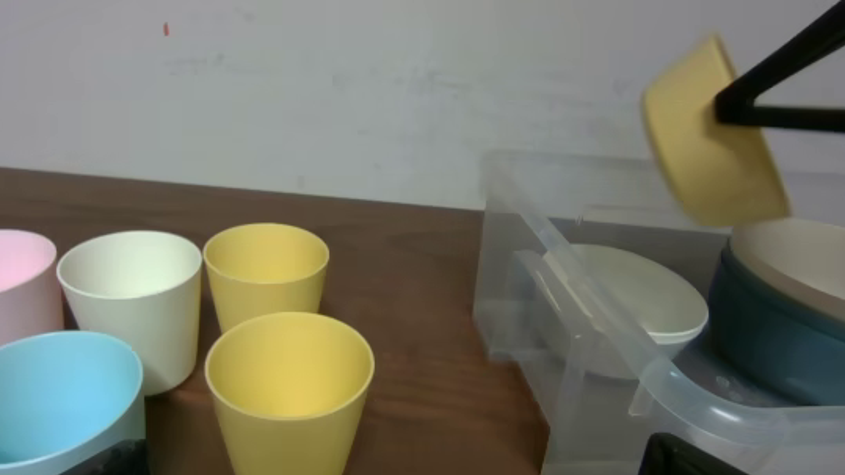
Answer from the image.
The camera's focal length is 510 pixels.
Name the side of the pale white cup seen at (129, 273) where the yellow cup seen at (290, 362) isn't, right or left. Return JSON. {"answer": "left"}
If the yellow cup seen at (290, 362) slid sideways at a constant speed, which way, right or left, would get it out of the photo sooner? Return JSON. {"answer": "left"}
